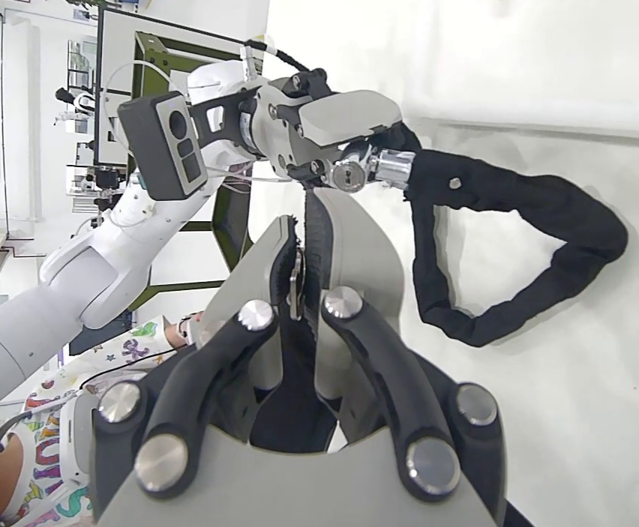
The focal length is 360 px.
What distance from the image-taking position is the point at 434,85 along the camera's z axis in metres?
0.26

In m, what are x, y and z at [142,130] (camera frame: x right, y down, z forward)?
(-0.109, -0.080, 0.206)

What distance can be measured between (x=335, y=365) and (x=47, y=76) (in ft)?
23.13

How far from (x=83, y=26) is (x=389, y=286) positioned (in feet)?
23.28

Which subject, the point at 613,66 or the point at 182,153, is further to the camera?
the point at 182,153

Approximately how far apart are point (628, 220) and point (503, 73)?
11.8cm

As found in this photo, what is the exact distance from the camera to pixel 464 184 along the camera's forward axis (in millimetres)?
199

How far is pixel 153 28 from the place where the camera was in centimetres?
143.7

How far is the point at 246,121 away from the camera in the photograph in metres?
0.28

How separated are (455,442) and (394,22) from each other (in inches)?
15.18

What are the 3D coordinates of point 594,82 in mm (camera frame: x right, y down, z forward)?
(148, -96, 177)

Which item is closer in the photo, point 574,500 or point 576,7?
point 576,7

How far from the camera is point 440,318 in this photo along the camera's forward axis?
0.31m

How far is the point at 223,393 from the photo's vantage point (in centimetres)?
7.9

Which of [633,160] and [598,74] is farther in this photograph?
[633,160]

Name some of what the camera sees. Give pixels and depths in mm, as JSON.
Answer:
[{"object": "keyhole", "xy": [348, 177], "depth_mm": 225}, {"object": "silver key", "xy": [295, 277], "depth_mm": 117}]

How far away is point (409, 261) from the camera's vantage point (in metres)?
0.36

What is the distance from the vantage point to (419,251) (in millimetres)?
326
